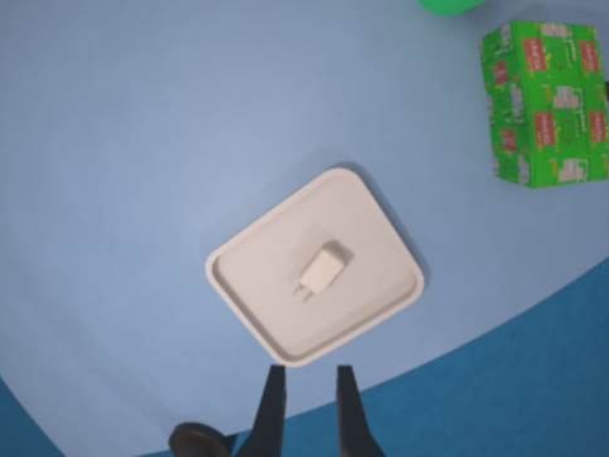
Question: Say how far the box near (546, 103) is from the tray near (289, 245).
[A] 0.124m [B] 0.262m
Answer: B

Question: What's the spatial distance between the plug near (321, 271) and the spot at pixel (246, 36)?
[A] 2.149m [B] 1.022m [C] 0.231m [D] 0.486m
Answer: C

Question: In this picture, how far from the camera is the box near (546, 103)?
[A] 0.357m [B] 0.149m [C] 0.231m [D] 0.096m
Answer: C

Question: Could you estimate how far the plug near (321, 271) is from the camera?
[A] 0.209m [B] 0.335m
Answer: B

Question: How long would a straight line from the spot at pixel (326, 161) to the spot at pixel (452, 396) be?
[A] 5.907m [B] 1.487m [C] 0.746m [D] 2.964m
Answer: B

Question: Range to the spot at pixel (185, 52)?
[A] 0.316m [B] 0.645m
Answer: A

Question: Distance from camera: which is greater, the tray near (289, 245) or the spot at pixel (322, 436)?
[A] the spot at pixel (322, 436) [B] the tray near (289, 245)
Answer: A

